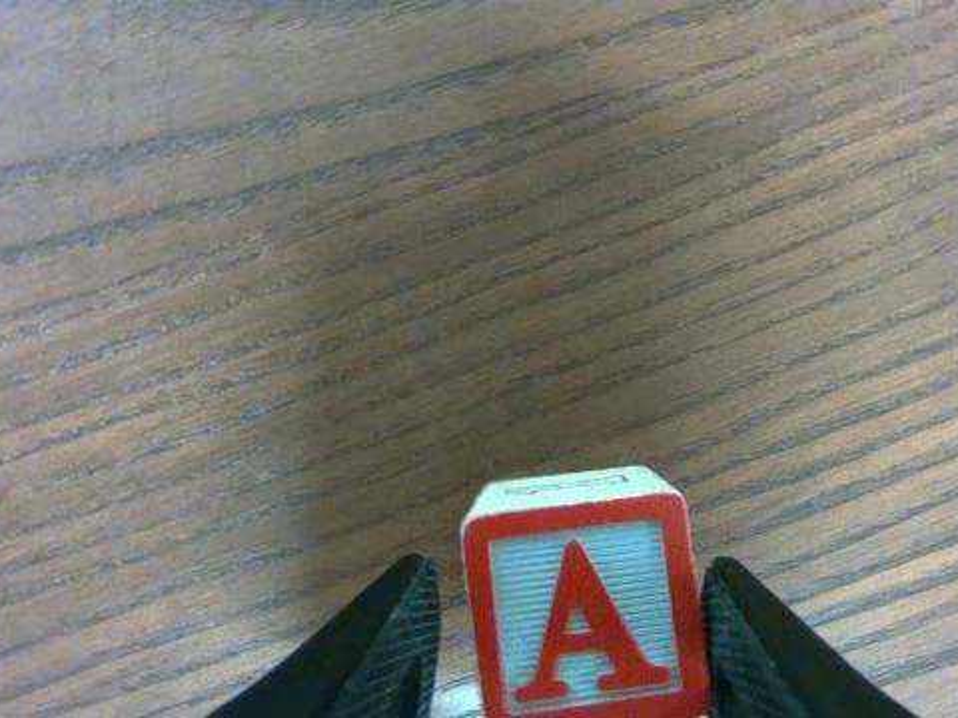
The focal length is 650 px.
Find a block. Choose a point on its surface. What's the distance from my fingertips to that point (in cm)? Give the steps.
Where the fingertips would meet: pixel (557, 589), depth ≈ 9.5 cm
Block: pixel (573, 537), depth ≈ 8.4 cm
Forward = object depth - fingertip depth = 8.4 - 9.5 = -1.1 cm
Right of the fingertips ≈ 0.2 cm
Down from the fingertips ≈ -1.1 cm
Total distance = √(forward² + right² + down²) = √((-1.1)² + 0.2² + (-1.1)²) = 1.6 cm
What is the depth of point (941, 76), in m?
0.122
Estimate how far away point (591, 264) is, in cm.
11.8
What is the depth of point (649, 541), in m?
0.085
